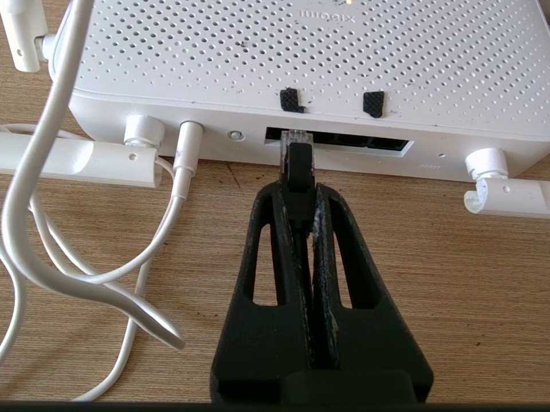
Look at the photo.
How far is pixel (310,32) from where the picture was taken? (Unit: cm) 14.8 cm
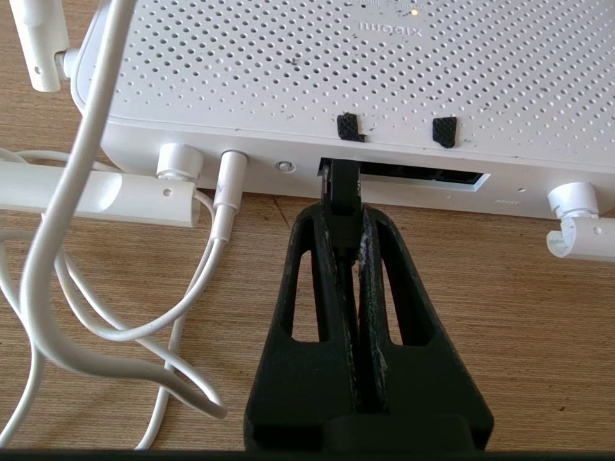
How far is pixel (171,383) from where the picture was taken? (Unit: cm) 7.7 cm
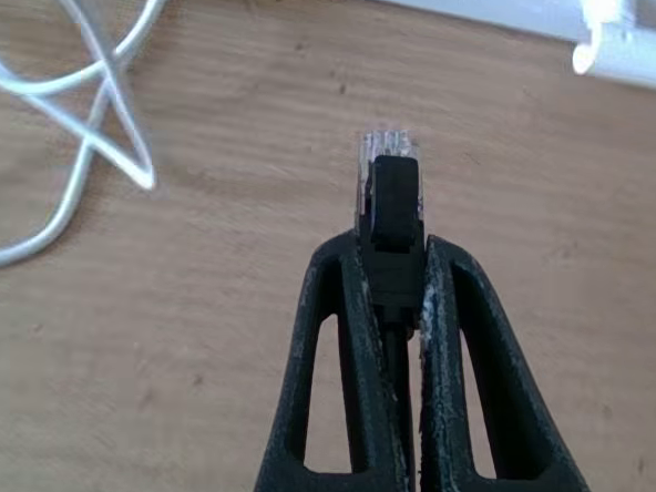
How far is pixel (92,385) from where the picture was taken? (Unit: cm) 16.3 cm
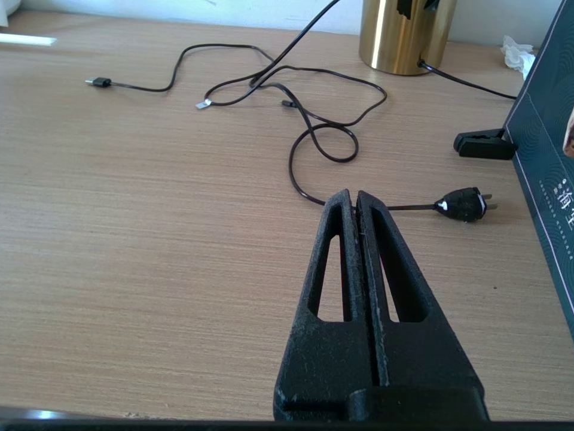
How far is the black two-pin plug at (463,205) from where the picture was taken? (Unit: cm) 32.6 cm
